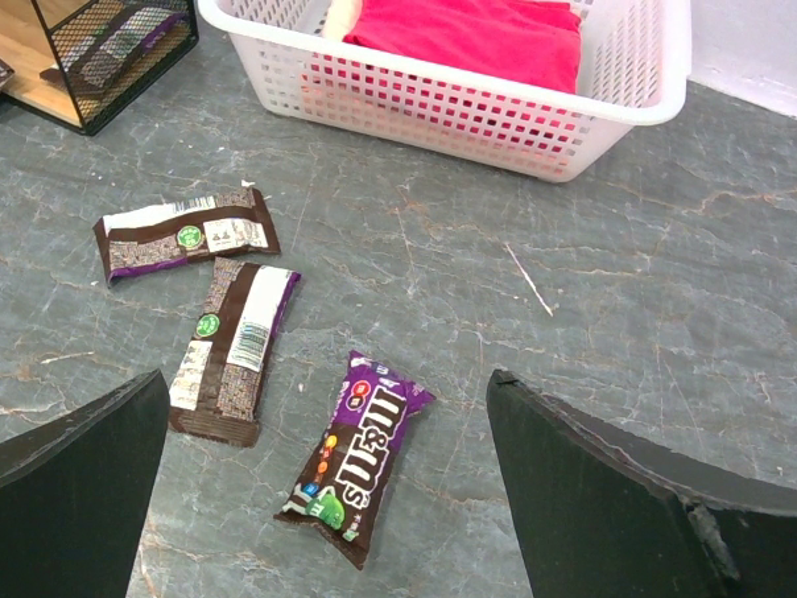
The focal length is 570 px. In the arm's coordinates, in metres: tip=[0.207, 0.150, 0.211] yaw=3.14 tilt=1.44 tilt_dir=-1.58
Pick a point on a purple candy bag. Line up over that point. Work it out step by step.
Purple candy bag: at (333, 502)
Going straight down, the gripper lands at: (317, 524)
Offset right in the image: about 0.008 m
Offset up in the image: about 0.012 m
Image right, in the arm's axes = (cos(yaw), sin(yaw)) = (cos(3.14), sin(3.14)) = (-1.000, 0.002)
Image up, in the arm's axes = (-sin(yaw), cos(yaw)) = (-0.002, -1.000)
Move = offset right * image right + offset up * image up = 0.008 * (-1.000, 0.002) + 0.012 * (-0.002, -1.000) = (-0.008, -0.012) m
Target = tip + move = (0.207, 0.150) + (-0.008, -0.012) = (0.199, 0.138) m
Length of the move = sqrt((-0.008)^2 + (-0.012)^2) = 0.014 m
Lined up before moving (within 0.02 m)? 0.014 < 0.02, so yes
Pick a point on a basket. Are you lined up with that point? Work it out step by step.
Basket: at (535, 131)
Going straight down, the gripper lands at: (317, 524)
Offset right in the image: about 0.152 m
Offset up in the image: about 0.264 m
Image right, in the arm's axes = (cos(yaw), sin(yaw)) = (cos(3.14), sin(3.14)) = (-1.000, 0.002)
Image up, in the arm's axes = (-sin(yaw), cos(yaw)) = (-0.002, -1.000)
Move = offset right * image right + offset up * image up = 0.152 * (-1.000, 0.002) + 0.264 * (-0.002, -1.000) = (-0.153, -0.264) m
Target = tip + move = (0.207, 0.150) + (-0.153, -0.264) = (0.054, -0.114) m
Length of the move = sqrt((-0.153)^2 + (-0.264)^2) = 0.305 m
Lined up (within 0.02 m)? 0.305 >= 0.02, so no
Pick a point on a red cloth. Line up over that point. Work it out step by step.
Red cloth: at (500, 38)
Going straight down, the gripper lands at: (317, 524)
Offset right in the image: about 0.148 m
Offset up in the image: about 0.388 m
Image right, in the arm's axes = (cos(yaw), sin(yaw)) = (cos(3.14), sin(3.14)) = (-1.000, 0.002)
Image up, in the arm's axes = (-sin(yaw), cos(yaw)) = (-0.002, -1.000)
Move = offset right * image right + offset up * image up = 0.148 * (-1.000, 0.002) + 0.388 * (-0.002, -1.000) = (-0.149, -0.388) m
Target = tip + move = (0.207, 0.150) + (-0.149, -0.388) = (0.058, -0.238) m
Length of the move = sqrt((-0.149)^2 + (-0.388)^2) = 0.416 m
Lined up before moving (within 0.02 m)? 0.416 >= 0.02, so no
